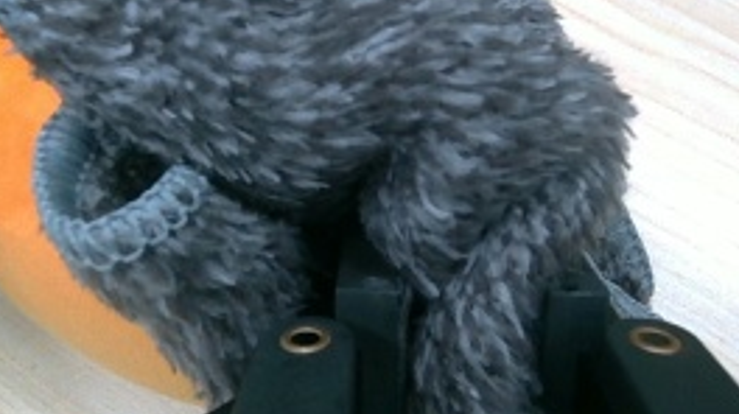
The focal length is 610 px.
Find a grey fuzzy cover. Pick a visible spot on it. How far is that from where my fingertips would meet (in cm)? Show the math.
Where the fingertips would meet: pixel (441, 239), depth ≈ 11.2 cm
Grey fuzzy cover: pixel (281, 23), depth ≈ 7.1 cm
Forward = object depth - fingertip depth = 7.1 - 11.2 = -4.1 cm
Right of the fingertips ≈ -2.2 cm
Down from the fingertips ≈ -2.8 cm
Straight-line distance = √(forward² + right² + down²) = √((-4.1)² + (-2.2)² + (-2.8)²) = 5.4 cm
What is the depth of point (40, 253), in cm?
9.3
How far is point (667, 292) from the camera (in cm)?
18.2
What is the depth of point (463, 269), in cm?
7.8
